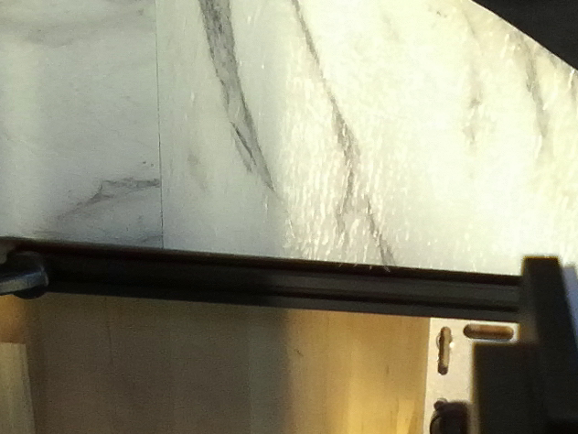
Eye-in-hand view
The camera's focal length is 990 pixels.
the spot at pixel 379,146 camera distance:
53.1cm
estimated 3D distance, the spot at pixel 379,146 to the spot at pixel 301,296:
9.4cm
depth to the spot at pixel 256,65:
53.0cm
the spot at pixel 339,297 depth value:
54.8cm
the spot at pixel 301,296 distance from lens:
55.1cm
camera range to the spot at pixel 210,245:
56.4cm
